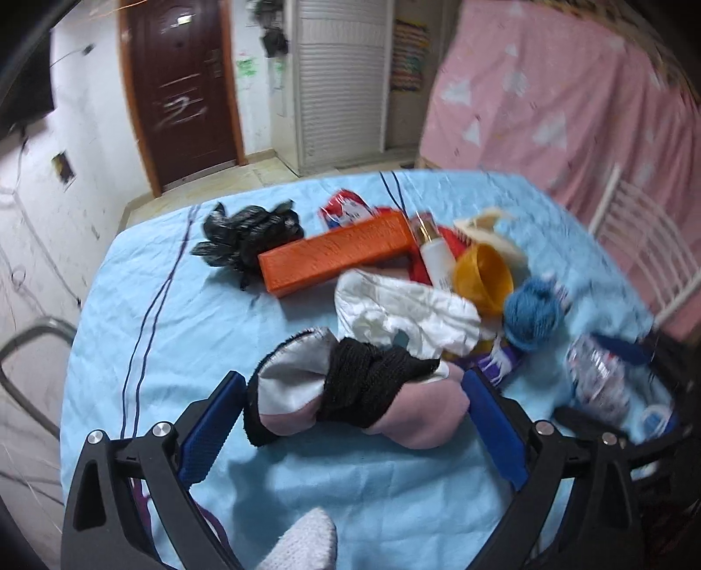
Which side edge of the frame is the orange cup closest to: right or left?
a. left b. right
b
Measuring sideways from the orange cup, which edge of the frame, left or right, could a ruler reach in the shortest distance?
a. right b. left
a
